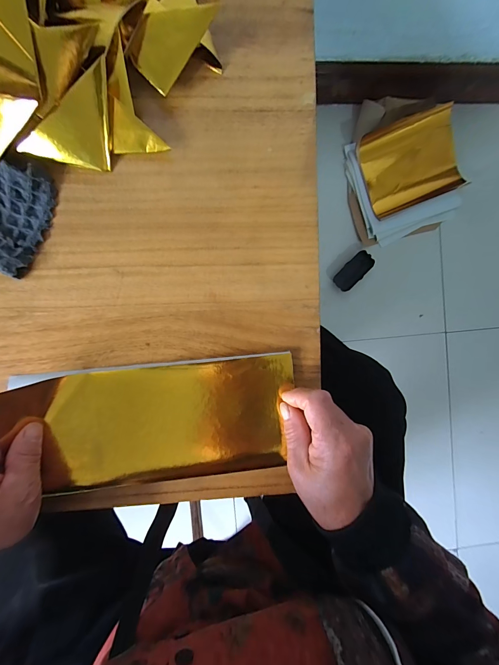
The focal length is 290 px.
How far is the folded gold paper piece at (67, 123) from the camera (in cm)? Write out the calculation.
Opposite edges: (104, 54), (104, 172)
True size ≈ 9.5 cm
Apparent size = 172 - 54 = 118 px
Distance from the camera = focal length × true size / apparent size = 290 × 9.5 / 118 = 23.3 cm
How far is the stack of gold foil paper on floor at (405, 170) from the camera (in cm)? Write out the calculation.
Opposite edges: (388, 97), (388, 243)
True size ≈ 36.4 cm
Apparent size = 243 - 97 = 146 px
Distance from the camera = focal length × true size / apparent size = 290 × 36.4 / 146 = 72.3 cm
